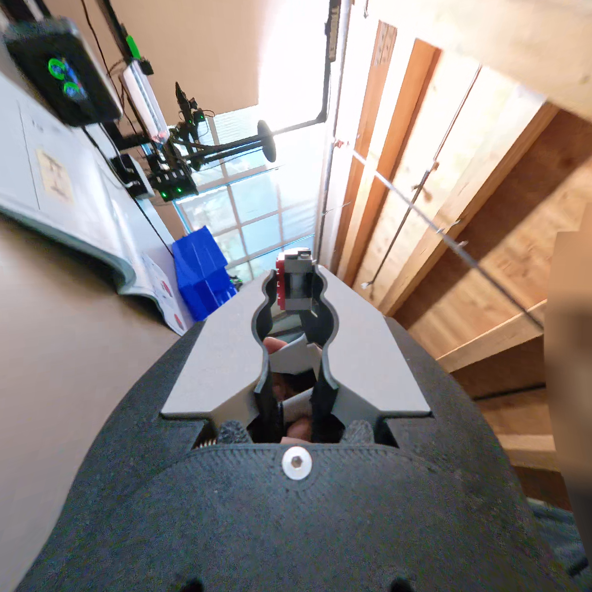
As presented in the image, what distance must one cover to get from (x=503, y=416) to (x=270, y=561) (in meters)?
4.58

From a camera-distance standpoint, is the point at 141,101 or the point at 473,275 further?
the point at 473,275

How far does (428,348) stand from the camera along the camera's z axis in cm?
411.9

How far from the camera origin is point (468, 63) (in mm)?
2097

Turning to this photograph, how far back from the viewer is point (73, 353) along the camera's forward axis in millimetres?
127

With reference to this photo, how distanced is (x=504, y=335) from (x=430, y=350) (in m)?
1.62

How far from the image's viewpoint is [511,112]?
5.699ft

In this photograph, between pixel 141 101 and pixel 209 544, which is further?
pixel 141 101

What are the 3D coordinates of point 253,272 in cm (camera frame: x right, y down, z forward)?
(-82.7, -45.7, 480.9)

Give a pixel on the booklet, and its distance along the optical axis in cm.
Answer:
(80, 205), 16.6 cm

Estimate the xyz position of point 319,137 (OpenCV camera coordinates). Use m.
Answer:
(0.298, -2.026, 3.178)

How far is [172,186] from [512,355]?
12.229 feet

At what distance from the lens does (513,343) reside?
2463 millimetres

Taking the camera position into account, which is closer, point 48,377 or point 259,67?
point 48,377

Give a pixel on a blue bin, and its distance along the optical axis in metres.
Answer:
[200,277], 0.477 metres

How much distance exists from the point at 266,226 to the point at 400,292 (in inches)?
91.71

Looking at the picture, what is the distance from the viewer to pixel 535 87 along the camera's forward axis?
52.44 inches

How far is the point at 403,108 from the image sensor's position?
261.8 cm

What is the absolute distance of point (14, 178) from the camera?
131mm
